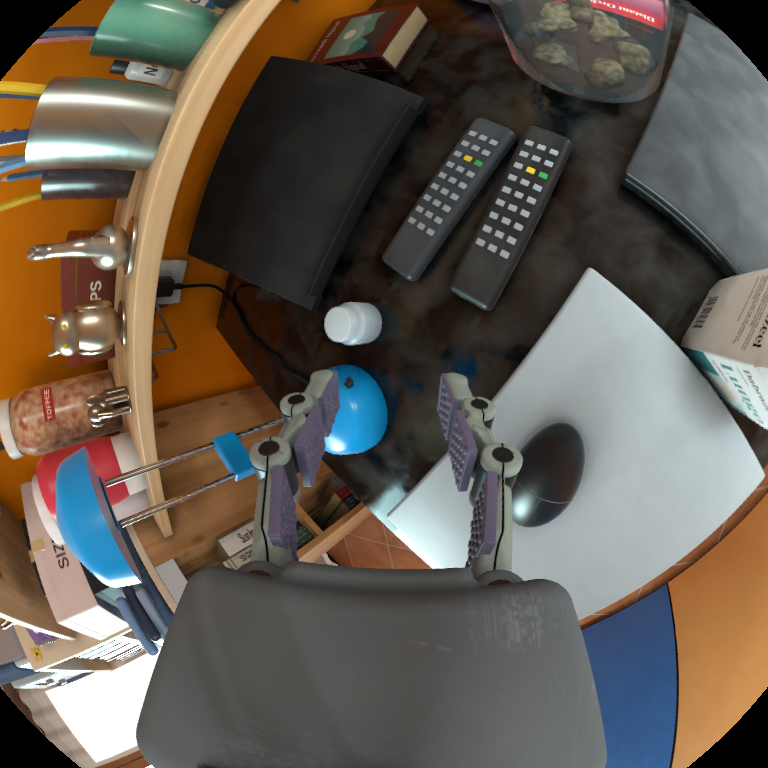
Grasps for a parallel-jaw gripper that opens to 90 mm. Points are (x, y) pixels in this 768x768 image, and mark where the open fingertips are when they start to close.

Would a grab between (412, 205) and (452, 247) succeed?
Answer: Yes

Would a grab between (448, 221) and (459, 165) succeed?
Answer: No

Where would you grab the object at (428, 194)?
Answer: [[424, 183], [477, 213]]

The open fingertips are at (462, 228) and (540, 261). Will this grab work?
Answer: Yes

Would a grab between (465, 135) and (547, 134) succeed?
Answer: No

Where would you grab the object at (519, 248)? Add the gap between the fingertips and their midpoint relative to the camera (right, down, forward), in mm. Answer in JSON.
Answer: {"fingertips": [[482, 201], [545, 235]], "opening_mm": 67, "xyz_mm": [115, -149, 217]}

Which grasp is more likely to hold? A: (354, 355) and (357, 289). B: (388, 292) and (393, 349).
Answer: A

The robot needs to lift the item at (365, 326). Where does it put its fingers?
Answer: [[356, 292], [359, 352]]

